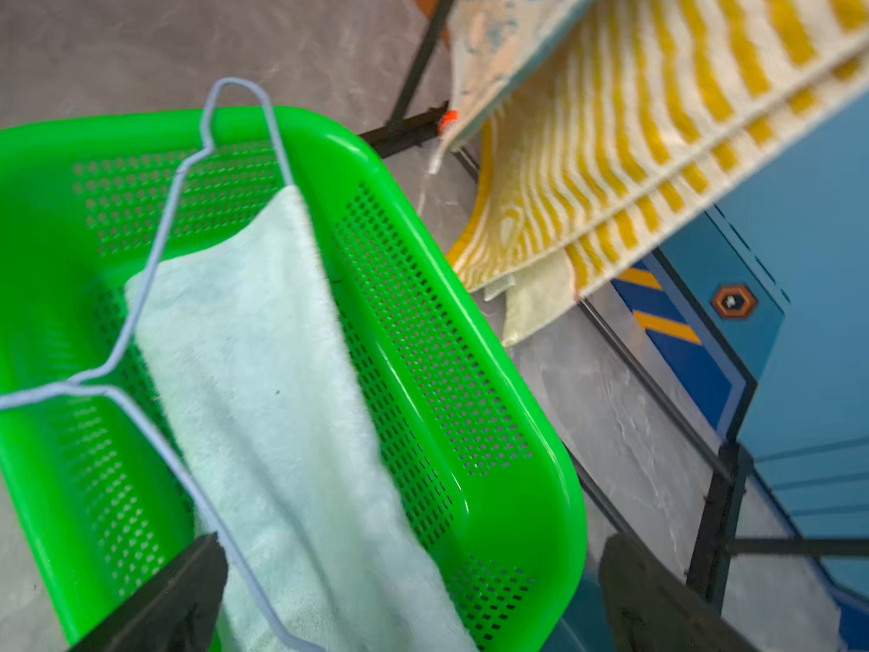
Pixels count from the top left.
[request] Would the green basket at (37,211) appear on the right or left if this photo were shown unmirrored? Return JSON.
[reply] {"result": "left"}
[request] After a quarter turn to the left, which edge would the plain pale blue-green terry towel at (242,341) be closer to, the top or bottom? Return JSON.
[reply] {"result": "bottom"}
